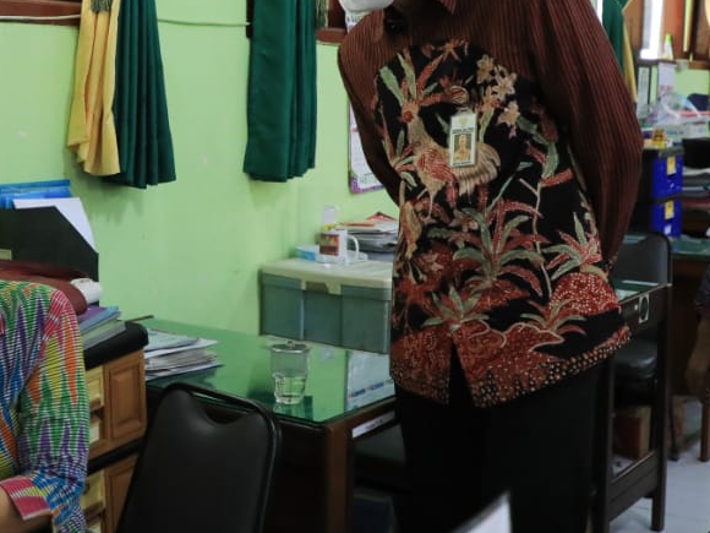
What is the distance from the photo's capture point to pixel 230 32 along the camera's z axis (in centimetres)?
322

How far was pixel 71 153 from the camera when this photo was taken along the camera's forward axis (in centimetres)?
274

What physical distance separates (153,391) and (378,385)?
1.51ft

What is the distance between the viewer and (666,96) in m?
6.68

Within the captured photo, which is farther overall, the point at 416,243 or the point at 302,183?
the point at 302,183

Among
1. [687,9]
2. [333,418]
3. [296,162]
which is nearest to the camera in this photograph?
[333,418]

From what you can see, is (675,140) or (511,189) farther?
(675,140)

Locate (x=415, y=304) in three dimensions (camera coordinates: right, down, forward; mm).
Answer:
(96, 61, 1939)

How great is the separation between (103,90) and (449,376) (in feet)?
3.97

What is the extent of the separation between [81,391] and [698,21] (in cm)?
681

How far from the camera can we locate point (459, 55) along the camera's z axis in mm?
1853

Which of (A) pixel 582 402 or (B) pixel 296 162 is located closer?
(A) pixel 582 402

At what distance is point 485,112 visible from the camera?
184cm

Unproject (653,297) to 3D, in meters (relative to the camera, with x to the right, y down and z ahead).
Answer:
(0.83, 0.08, 3.44)

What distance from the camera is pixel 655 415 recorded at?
359 centimetres

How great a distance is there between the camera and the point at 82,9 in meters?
2.69

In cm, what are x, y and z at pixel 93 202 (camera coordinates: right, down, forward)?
(-64, -16, 280)

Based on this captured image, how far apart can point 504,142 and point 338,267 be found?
1589 millimetres

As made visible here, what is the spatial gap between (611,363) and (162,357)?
1.29 metres

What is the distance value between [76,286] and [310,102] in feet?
4.53

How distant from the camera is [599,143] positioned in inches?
73.2

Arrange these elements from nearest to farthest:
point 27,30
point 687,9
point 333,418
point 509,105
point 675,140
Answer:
point 509,105 < point 333,418 < point 27,30 < point 675,140 < point 687,9

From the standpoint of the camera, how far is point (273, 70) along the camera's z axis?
3278mm
